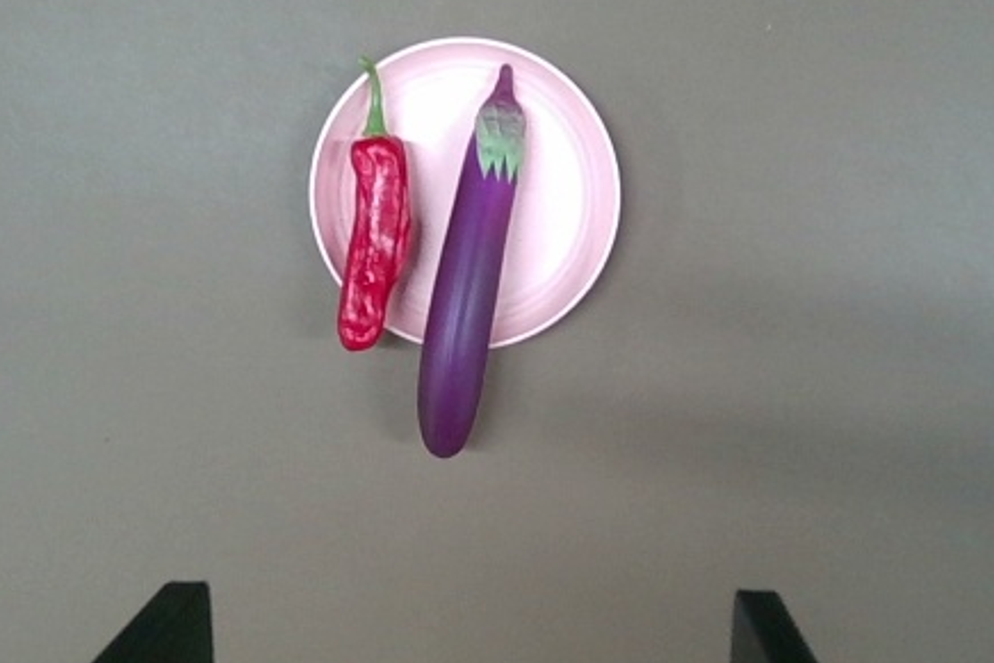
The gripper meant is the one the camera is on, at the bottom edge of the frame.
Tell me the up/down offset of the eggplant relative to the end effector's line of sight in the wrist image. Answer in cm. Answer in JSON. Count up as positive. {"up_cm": 4.8}
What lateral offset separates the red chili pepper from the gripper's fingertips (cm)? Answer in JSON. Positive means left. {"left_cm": 8.4}
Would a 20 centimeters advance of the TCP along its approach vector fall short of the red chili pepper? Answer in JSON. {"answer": true}
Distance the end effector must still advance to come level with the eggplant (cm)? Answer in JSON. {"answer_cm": 38.2}
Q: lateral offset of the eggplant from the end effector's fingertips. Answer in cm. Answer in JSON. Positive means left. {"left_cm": 2.7}
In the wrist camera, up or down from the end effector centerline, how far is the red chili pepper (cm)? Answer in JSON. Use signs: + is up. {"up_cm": 12.2}
